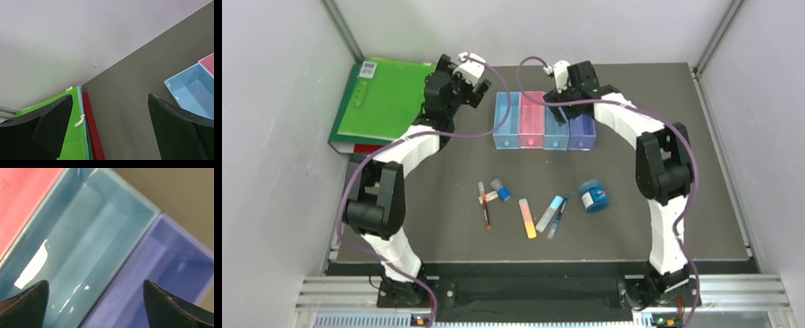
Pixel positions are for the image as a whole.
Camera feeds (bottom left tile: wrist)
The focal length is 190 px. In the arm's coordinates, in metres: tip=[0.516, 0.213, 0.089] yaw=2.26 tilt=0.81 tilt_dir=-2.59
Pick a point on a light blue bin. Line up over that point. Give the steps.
Light blue bin: pixel (76, 248)
Going straight down, the gripper lands at: (88, 273)
Offset right in the image: about -0.013 m
Offset up in the image: about 0.027 m
Image right, in the arm's axes = (cos(yaw), sin(yaw)) = (cos(2.26), sin(2.26)) = (-0.636, 0.772)
Image up, in the arm's axes = (-sin(yaw), cos(yaw)) = (-0.772, -0.636)
Move = offset right * image right + offset up * image up = -0.013 * (-0.636, 0.772) + 0.027 * (-0.772, -0.636) = (-0.013, -0.027) m
Target = tip + move = (0.516, 0.213) + (-0.013, -0.027) = (0.503, 0.186) m
Length of the move = sqrt((-0.013)^2 + (-0.027)^2) = 0.030 m
Already lined up (within 0.02 m)? 0.030 >= 0.02, so no
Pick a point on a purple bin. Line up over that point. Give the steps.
Purple bin: pixel (182, 282)
Going straight down, the gripper lands at: (88, 273)
Offset right in the image: about 0.091 m
Offset up in the image: about -0.005 m
Image right, in the arm's axes = (cos(yaw), sin(yaw)) = (cos(2.26), sin(2.26)) = (-0.636, 0.772)
Image up, in the arm's axes = (-sin(yaw), cos(yaw)) = (-0.772, -0.636)
Move = offset right * image right + offset up * image up = 0.091 * (-0.636, 0.772) + (-0.005) * (-0.772, -0.636) = (-0.054, 0.073) m
Target = tip + move = (0.516, 0.213) + (-0.054, 0.073) = (0.462, 0.286) m
Length of the move = sqrt((-0.054)^2 + 0.073^2) = 0.091 m
Already lined up (within 0.02 m)? 0.091 >= 0.02, so no
